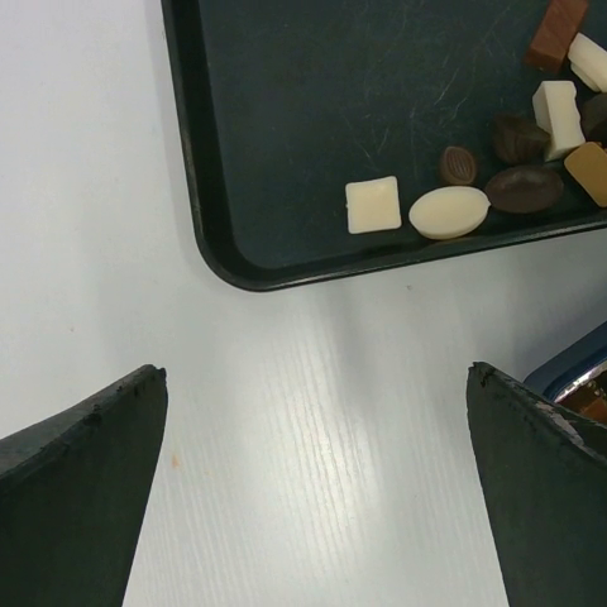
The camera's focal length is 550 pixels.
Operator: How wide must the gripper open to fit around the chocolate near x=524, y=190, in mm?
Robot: 23 mm or so.
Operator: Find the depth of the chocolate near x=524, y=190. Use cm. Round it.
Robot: 27 cm or so.
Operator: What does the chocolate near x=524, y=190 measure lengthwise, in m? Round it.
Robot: Around 0.04 m long.
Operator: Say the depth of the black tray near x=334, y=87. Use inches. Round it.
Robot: Estimated at 12 in.
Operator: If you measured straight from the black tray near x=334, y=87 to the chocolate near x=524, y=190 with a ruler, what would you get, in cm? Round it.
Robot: Straight line: 12 cm.
